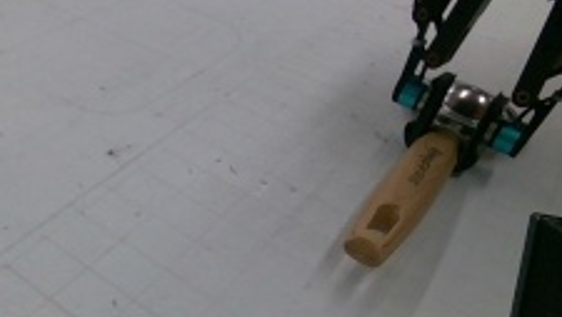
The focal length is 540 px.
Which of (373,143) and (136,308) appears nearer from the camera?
(136,308)

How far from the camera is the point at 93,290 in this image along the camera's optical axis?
196mm

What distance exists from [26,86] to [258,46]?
15.7 cm

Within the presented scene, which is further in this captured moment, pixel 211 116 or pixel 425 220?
pixel 211 116

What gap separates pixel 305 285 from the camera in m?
0.221

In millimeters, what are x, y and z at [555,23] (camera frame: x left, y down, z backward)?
(-118, -58, -262)

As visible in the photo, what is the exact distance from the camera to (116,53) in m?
0.335

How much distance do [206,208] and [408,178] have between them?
9.2cm

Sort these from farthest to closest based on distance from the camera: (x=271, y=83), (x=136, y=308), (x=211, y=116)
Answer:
(x=271, y=83) > (x=211, y=116) > (x=136, y=308)

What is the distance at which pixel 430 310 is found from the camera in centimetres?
22.5

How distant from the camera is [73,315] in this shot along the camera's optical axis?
0.186 meters

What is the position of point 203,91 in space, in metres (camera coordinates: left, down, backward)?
(0.046, -0.039, -0.320)

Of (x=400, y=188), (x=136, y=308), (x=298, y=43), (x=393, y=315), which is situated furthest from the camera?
(x=298, y=43)

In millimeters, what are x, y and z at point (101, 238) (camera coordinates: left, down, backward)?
(75, 33, -217)

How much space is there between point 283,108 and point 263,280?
0.426ft

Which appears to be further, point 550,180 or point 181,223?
point 550,180

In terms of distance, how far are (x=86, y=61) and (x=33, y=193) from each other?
120 mm

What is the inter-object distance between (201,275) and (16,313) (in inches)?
2.82

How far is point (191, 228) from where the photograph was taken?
0.232 m

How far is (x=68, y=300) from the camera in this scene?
19.0 cm

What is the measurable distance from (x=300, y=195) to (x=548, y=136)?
175mm

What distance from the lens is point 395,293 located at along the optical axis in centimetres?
22.8

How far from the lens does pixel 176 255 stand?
0.716 ft
